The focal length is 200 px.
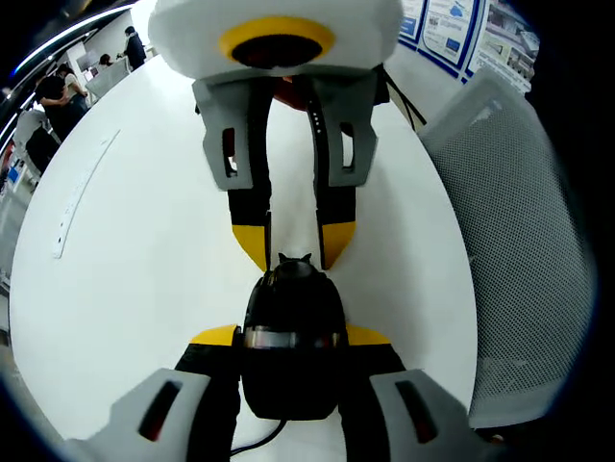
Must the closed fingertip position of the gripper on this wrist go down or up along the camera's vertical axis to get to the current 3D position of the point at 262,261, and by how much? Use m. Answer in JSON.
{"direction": "up", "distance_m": 0.042}

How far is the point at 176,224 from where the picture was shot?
17.2cm

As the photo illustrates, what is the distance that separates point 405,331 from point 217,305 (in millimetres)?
156

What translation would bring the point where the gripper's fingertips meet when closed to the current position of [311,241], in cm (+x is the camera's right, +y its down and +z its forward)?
(0.6, -5.3, 5.6)

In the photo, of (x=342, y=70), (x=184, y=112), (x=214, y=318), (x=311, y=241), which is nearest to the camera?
(x=342, y=70)

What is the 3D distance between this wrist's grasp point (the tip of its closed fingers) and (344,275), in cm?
6.1

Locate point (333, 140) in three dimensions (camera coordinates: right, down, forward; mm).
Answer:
(16, -45, 89)

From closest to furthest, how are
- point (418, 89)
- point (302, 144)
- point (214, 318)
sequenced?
point (214, 318), point (302, 144), point (418, 89)

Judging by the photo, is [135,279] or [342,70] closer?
[342,70]

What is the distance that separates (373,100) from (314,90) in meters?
0.027

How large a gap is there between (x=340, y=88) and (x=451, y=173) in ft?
0.818

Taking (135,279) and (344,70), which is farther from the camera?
(135,279)

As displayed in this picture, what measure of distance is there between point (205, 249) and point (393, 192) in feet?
0.640

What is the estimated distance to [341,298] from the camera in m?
0.152

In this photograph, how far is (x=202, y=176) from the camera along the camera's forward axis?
197 millimetres

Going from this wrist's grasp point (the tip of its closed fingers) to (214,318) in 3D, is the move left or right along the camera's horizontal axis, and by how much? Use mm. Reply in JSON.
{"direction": "left", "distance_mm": 70}

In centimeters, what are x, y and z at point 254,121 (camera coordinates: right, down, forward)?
(-2.2, -5.5, 8.6)

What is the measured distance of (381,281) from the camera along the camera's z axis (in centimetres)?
15.9

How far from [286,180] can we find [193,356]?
0.565 ft

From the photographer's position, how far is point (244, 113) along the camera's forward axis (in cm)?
8.0

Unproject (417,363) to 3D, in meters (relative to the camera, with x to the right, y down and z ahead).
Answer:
(0.101, 0.110, 0.128)

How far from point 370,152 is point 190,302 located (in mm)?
166

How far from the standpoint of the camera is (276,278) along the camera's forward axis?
0.096 meters

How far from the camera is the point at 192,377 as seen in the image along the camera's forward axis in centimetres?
4.9

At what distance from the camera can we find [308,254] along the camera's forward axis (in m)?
0.163

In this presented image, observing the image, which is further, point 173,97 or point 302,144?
point 173,97

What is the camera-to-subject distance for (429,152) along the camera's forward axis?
0.252 metres
